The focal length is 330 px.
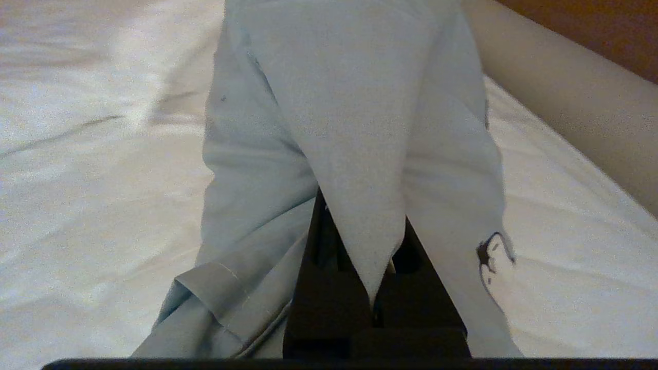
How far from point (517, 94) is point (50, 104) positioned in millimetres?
996

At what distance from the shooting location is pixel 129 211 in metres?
0.619

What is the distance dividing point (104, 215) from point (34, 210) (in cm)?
15.8

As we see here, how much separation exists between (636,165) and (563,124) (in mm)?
140

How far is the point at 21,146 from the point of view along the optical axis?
2.291 feet

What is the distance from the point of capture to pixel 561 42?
1.991 feet

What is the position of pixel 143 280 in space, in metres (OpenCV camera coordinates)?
(-0.301, 0.148, 0.527)

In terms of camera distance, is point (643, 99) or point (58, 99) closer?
point (643, 99)

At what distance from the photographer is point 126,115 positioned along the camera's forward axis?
715 mm

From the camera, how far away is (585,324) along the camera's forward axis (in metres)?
0.445

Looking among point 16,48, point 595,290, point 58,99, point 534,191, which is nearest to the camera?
point 595,290

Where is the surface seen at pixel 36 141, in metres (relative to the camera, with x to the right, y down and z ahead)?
(-0.629, -0.099, 0.703)

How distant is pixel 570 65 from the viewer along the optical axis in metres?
0.600

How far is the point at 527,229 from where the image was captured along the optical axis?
20.94 inches

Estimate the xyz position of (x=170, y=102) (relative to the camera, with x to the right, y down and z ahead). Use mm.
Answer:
(-356, -188, 732)

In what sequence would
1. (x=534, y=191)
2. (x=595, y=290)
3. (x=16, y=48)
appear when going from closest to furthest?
1. (x=595, y=290)
2. (x=534, y=191)
3. (x=16, y=48)

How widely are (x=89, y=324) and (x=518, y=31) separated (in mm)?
921

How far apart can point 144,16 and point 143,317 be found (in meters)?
0.602

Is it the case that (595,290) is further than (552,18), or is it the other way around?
(552,18)

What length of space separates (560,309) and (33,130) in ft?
3.313

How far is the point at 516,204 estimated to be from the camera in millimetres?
560

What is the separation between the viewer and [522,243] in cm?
51.8
